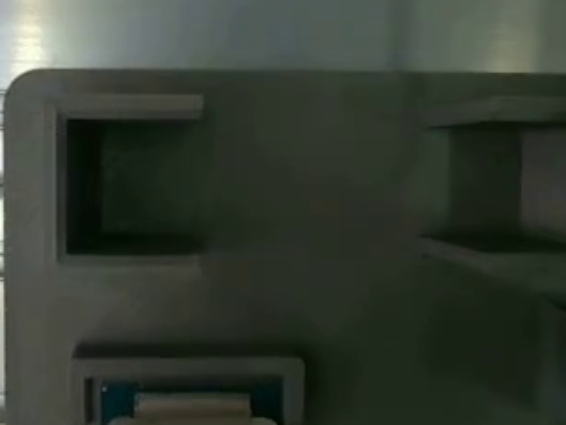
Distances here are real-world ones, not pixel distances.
What is the distance between point column 211, row 135 and point column 552, row 172, measured point to point? No need to be exact. Reply in plain English. -> The distance separating point column 211, row 135 and point column 552, row 172 is roughly 8 cm.
Let me know the depth of point column 211, row 135. No need to be exact. Reply in plain English. -> In camera coordinates, point column 211, row 135 has a depth of 19 cm.
In the actual world, point column 97, row 295 is how far from point column 440, row 301? No need to be exact. Reply in plain English. -> The vector from point column 97, row 295 to point column 440, row 301 has a length of 9 cm.
From the camera's point of view, is point column 473, row 411 or point column 13, row 219 farther away? Reply in plain English. -> Of point column 13, row 219 and point column 473, row 411, the one sitting further away is point column 473, row 411.
Tell me the distance from the camera to point column 552, row 172. No need to be exact. Reply in plain English. -> Seen from the camera, point column 552, row 172 lies at a depth of 19 cm.
is point column 97, row 295 further away than 40 cm from cam -> no
Point column 444, row 144 is less than 40 cm from camera, true? -> yes
